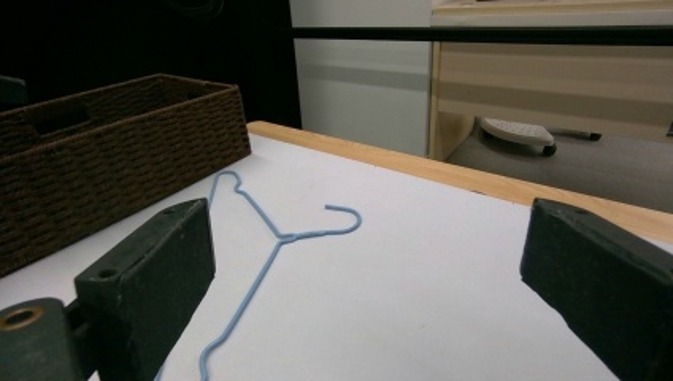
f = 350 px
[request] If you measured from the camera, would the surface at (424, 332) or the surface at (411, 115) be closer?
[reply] the surface at (424, 332)
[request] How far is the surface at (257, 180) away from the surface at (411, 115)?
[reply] roughly 115.3 centimetres
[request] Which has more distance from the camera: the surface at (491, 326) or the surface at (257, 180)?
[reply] the surface at (257, 180)
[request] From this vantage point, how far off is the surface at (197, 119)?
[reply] roughly 51.1 centimetres
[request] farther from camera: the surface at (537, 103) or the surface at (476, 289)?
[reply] the surface at (537, 103)
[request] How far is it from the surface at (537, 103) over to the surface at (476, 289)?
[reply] roughly 122.0 centimetres
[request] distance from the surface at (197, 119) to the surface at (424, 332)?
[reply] roughly 42.4 centimetres
